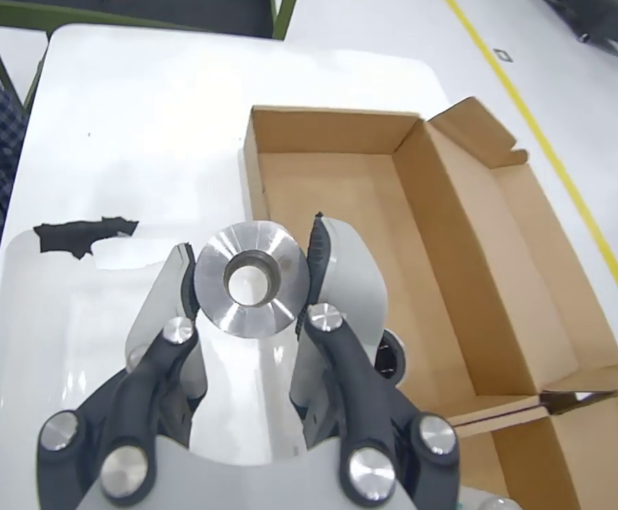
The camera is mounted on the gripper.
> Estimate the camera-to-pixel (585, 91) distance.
83.7 inches
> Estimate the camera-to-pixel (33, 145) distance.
12.2 inches
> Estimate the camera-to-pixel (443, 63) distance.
68.5 inches
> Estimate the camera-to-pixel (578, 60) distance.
91.4 inches
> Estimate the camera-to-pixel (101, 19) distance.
22.7 inches
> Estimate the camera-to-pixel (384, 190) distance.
16.7 inches
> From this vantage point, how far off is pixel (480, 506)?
8.7 inches
